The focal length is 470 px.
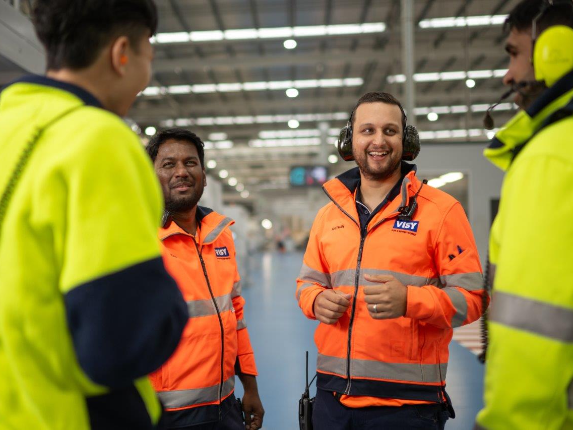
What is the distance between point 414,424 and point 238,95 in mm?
14987

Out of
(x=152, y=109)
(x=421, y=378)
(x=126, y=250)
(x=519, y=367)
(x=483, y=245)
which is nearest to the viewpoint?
(x=126, y=250)

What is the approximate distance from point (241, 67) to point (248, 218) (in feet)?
92.6

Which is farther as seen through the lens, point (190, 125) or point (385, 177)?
point (190, 125)

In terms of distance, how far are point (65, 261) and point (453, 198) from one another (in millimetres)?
1619

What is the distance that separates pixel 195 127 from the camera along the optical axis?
61.6ft

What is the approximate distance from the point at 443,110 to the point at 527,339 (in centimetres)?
1759

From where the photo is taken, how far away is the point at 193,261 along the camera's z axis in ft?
6.39

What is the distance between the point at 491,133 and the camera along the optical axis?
16575 millimetres

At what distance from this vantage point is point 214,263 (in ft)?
6.64

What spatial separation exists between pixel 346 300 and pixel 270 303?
857 cm

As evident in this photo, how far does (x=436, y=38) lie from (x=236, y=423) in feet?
38.0

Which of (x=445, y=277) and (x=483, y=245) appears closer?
(x=445, y=277)

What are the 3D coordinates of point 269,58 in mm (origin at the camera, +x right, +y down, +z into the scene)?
(-419, -3815, 11478)

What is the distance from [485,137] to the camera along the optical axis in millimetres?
20263

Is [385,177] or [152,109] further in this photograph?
[152,109]

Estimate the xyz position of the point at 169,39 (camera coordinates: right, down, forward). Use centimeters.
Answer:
(-261, -393, 1049)

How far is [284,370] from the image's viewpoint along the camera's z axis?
18.1 feet

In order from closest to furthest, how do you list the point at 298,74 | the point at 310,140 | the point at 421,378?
the point at 421,378
the point at 298,74
the point at 310,140

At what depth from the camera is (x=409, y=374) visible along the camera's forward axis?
5.80 feet

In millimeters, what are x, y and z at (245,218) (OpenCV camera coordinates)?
(-1480, 126, 16845)

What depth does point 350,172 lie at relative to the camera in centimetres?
225

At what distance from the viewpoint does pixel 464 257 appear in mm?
1833
